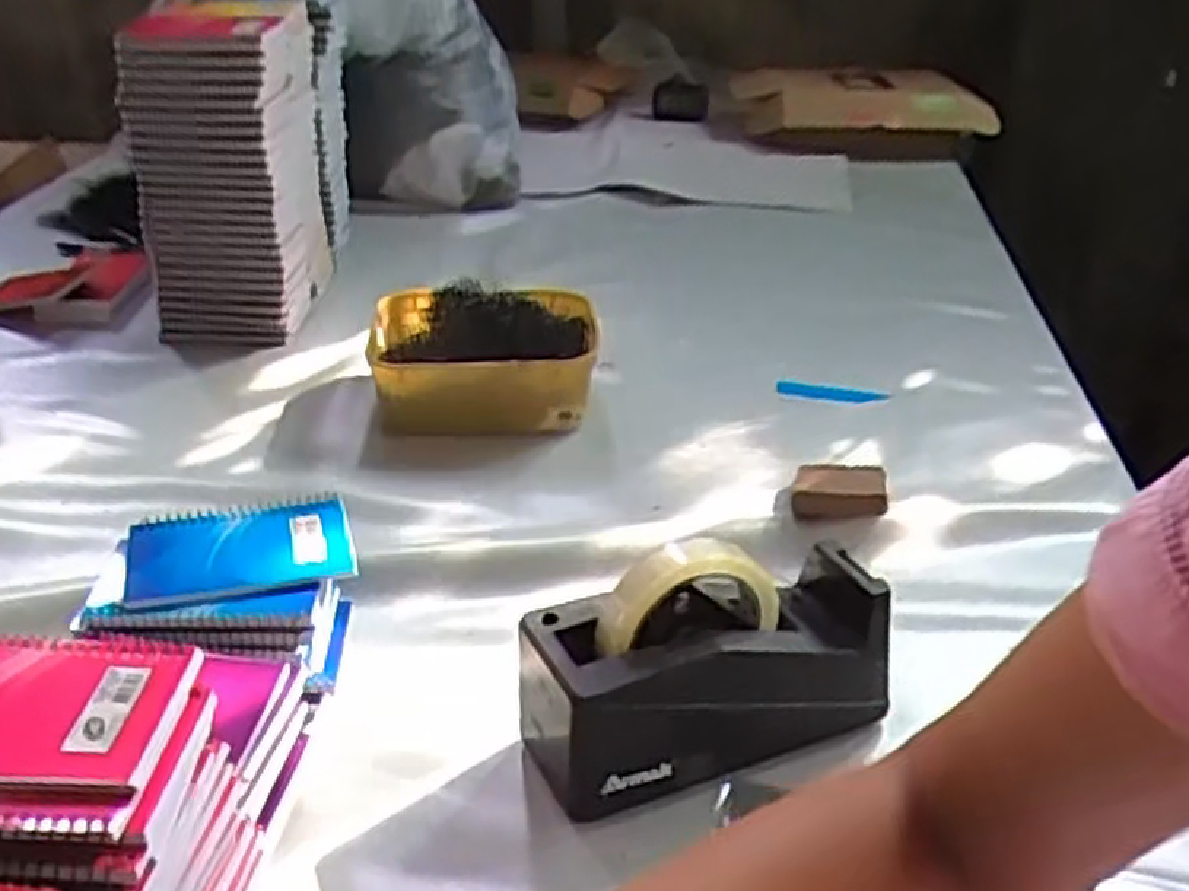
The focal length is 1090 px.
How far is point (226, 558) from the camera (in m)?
0.653
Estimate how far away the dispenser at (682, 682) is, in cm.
59.1
